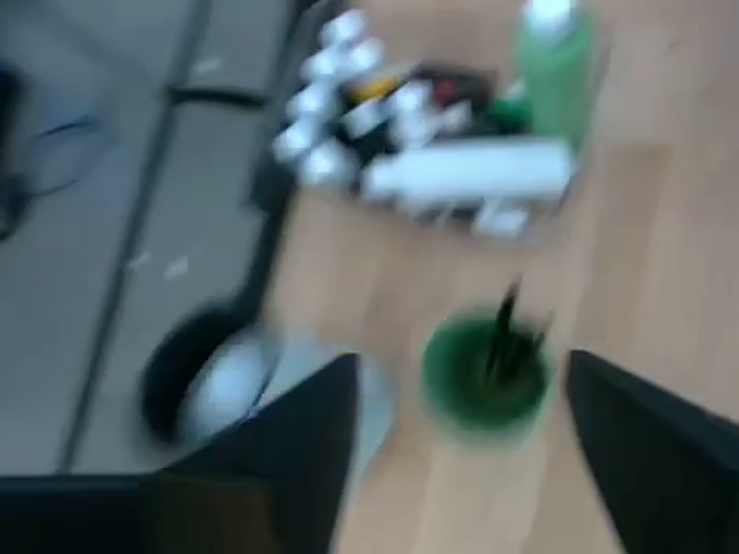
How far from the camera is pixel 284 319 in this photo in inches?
19.66

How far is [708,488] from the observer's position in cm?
5.8

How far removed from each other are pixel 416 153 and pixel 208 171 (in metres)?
1.395

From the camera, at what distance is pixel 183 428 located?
0.467m

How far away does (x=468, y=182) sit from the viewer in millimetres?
367

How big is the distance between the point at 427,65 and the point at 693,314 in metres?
0.336

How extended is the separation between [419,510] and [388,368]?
122 millimetres

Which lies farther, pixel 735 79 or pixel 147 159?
pixel 147 159

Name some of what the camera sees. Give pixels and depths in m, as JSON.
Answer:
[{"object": "smooth green cup", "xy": [485, 374], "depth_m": 0.332}]

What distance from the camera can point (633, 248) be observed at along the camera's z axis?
1.294 ft

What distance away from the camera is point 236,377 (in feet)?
1.427

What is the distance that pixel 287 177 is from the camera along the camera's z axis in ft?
1.710

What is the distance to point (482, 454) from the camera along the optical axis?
408mm

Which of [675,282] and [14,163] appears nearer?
[675,282]

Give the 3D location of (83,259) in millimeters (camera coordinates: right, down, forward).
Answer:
(-970, -60, 1783)

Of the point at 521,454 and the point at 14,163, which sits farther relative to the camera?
the point at 14,163

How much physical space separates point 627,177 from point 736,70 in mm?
127

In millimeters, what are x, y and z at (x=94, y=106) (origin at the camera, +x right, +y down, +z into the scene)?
(-993, -618, 1895)
